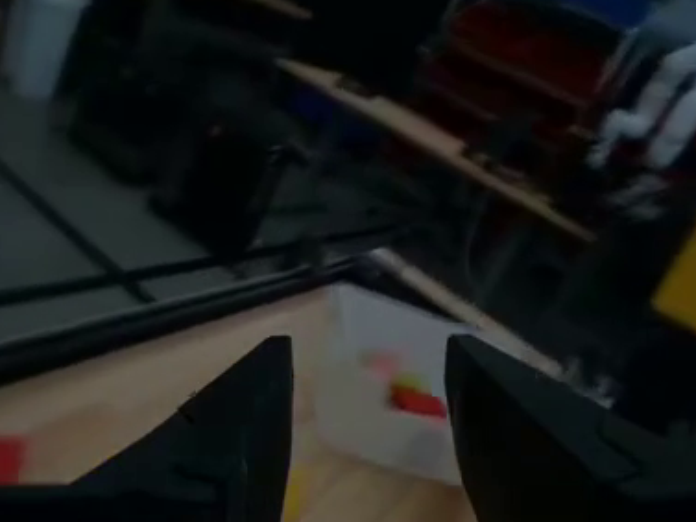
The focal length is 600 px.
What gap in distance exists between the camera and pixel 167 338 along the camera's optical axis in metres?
0.501

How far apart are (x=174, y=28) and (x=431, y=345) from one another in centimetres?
347.7

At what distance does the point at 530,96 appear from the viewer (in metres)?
3.707

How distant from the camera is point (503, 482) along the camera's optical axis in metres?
0.082

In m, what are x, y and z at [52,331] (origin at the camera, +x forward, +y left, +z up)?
(0.416, 0.211, -0.050)

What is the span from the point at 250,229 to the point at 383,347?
7.128 feet

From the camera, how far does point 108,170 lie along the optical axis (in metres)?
2.931

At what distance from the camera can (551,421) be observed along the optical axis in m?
0.073

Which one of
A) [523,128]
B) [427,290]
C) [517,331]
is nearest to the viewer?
[427,290]

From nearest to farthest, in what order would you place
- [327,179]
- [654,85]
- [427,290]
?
[427,290]
[654,85]
[327,179]

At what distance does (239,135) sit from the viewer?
99.74 inches

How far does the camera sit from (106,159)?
2967 millimetres

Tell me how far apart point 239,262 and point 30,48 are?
1.825 metres

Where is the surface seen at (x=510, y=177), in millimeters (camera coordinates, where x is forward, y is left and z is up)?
(2936, -784, 402)

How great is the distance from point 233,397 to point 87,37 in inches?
159.50

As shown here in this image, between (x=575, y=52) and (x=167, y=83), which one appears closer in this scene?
(x=167, y=83)

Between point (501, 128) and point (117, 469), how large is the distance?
142.82 inches

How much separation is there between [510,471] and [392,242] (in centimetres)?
357.2

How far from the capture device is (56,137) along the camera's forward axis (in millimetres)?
3017

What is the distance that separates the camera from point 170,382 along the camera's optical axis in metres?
0.454

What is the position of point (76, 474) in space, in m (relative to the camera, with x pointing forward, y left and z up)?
(0.345, 0.161, -0.127)
